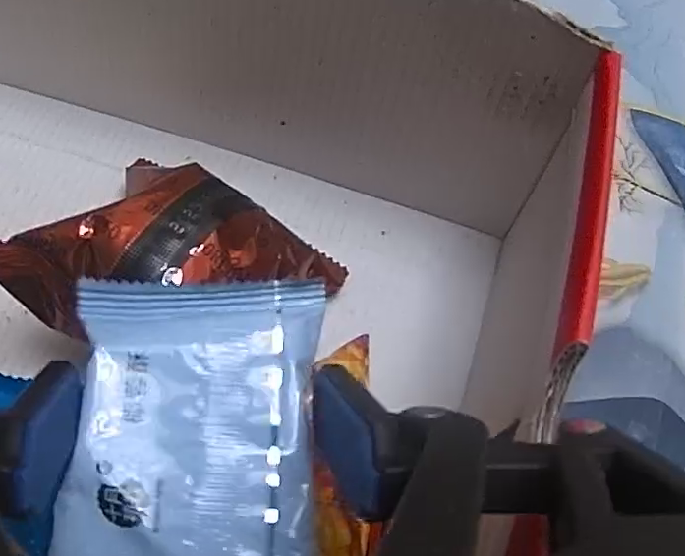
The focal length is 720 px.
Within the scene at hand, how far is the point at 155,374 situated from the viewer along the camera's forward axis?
0.451 feet

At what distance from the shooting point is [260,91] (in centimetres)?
24.8

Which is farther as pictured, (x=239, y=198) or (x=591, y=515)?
(x=239, y=198)

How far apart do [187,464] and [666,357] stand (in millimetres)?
207

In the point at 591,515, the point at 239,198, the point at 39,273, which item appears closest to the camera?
the point at 591,515

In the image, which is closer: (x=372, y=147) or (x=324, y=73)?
(x=324, y=73)

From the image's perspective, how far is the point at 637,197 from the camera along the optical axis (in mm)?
299

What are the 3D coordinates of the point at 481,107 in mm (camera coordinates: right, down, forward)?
(45, -52, 224)

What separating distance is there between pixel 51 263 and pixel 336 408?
10.6cm

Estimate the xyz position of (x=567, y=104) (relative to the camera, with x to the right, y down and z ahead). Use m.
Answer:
(0.069, -0.050, 0.209)

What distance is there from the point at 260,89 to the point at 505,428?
0.14 m

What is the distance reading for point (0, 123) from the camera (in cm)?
27.3

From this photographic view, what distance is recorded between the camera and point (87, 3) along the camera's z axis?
23.0 centimetres

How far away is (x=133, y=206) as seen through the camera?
0.19 m

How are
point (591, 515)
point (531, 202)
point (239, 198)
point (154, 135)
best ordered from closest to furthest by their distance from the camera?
point (591, 515) < point (239, 198) < point (531, 202) < point (154, 135)

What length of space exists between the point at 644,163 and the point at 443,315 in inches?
5.03

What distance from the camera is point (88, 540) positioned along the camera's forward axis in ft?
0.41

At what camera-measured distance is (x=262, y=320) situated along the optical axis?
144mm

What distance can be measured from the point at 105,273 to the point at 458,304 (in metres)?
0.13

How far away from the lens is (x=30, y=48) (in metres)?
0.26

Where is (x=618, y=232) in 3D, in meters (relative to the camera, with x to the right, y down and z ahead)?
(0.116, -0.017, 0.290)

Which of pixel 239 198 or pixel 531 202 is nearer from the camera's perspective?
pixel 239 198

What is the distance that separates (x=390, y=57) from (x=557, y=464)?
6.15 inches
